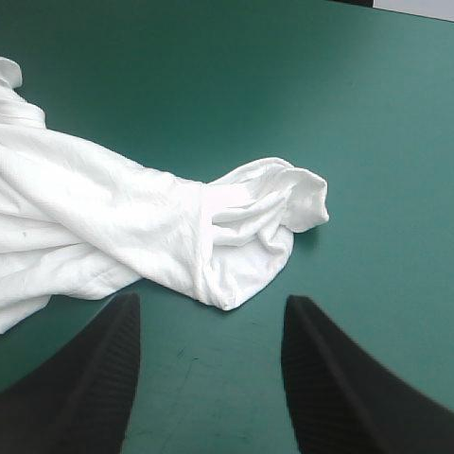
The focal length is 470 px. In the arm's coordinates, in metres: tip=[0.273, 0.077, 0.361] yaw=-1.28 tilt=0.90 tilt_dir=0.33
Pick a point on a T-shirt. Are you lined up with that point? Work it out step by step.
T-shirt: pixel (66, 218)
Where the gripper would land if it went straight down: (219, 433)
Gap right in the image ≈ -0.148 m
Gap up in the image ≈ 0.184 m
Image right, in the arm's axes = (cos(yaw), sin(yaw)) = (cos(-1.28), sin(-1.28)) = (0.287, -0.958)
Image up, in the arm's axes = (-sin(yaw), cos(yaw)) = (0.958, 0.287)
Move = gap right * image right + gap up * image up = -0.148 * (0.287, -0.958) + 0.184 * (0.958, 0.287) = (0.134, 0.195) m
New position = tip + move = (0.273, 0.077) + (0.134, 0.195) = (0.407, 0.272) m
Distance to move = sqrt(0.134^2 + 0.195^2) = 0.237 m
Lined up (within 0.02 m)? 0.237 >= 0.02, so no
